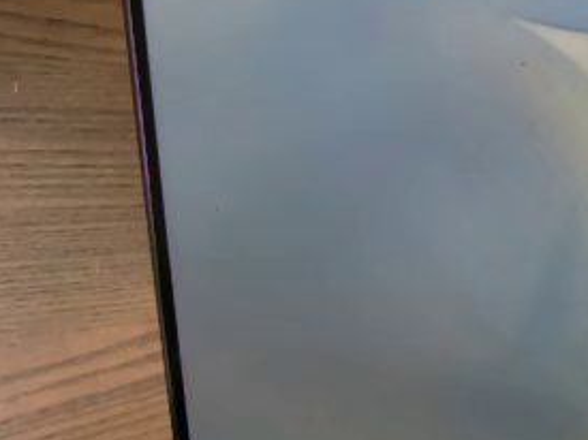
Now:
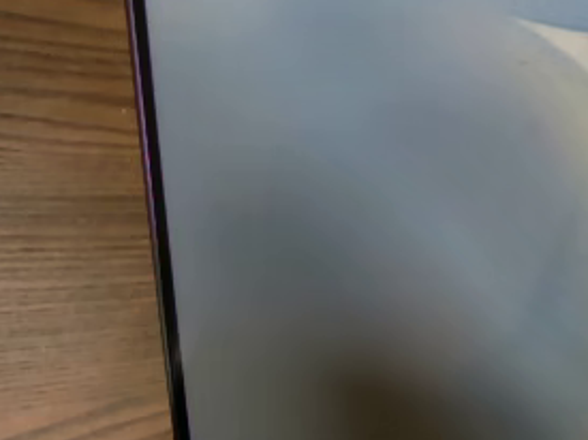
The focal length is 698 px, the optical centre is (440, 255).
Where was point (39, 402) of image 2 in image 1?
[95, 324]
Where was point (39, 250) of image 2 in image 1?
[90, 167]
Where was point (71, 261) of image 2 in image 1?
[123, 179]
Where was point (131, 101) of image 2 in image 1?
hidden
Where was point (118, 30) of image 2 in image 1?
out of view
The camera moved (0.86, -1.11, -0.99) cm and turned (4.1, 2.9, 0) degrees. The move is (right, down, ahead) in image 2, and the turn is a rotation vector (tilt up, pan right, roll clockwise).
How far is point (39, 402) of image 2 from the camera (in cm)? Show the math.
Match in image 1: (95, 324)
Lens distortion: small
With the camera's turn undone = (95, 324) rotated by (-4.1, -2.9, 0) degrees = (46, 377)
Shift in y = 377 - 402 = -25 px
Pixels from centre = 377 - 255 = 122 px
Depth = (focal length * move down - pixels from centre * move ahead) / shift = (698 * (-1.11) - 122 * (-0.99)) / (-25) = (-774.78 - (-120.78)) / (-25) = -654 / (-25) = 26.2 cm
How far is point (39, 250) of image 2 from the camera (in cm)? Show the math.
Match in image 1: (90, 167)
Lens distortion: small
With the camera's turn undone = (90, 167) rotated by (-4.1, -2.9, 0) degrees = (47, 216)
Shift in y = 216 - 250 = -34 px
Pixels from centre = 216 - 255 = -39 px
Depth = (focal length * move down - pixels from centre * move ahead) / shift = (698 * (-1.11) - (-39) * (-0.99)) / (-34) = (-774.78 - 38.61) / (-34) = -813.39 / (-34) = 23.9 cm
